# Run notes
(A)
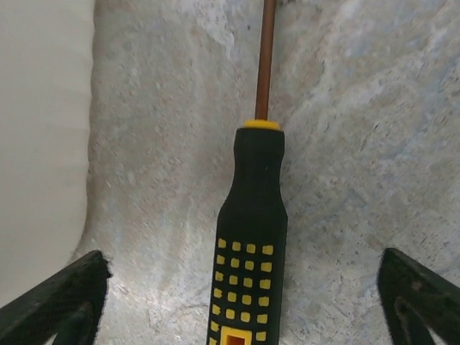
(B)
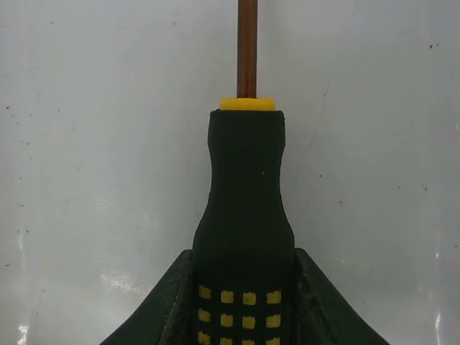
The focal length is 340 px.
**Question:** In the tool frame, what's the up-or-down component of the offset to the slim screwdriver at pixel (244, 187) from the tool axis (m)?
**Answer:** 0.031 up

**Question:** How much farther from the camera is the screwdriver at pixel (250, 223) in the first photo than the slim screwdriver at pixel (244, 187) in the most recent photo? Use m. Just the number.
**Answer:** 0.039

